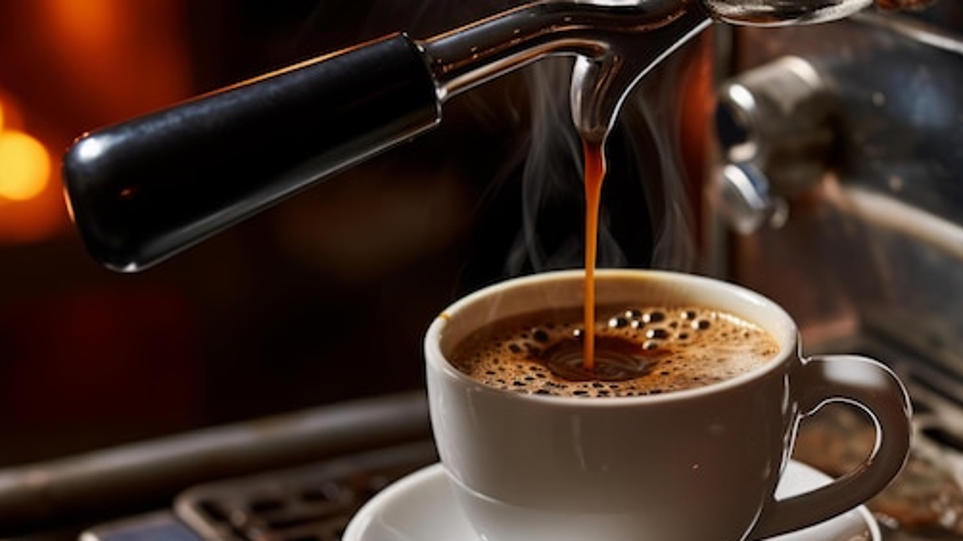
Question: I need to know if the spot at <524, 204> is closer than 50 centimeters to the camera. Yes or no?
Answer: No.

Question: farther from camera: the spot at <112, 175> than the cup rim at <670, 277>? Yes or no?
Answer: No.

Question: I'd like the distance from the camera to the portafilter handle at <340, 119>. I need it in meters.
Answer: 0.596

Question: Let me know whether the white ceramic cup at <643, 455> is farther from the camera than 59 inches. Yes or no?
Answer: No.

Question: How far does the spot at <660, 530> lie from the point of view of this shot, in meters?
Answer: 0.645

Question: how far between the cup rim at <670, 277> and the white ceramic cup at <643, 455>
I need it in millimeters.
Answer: 84

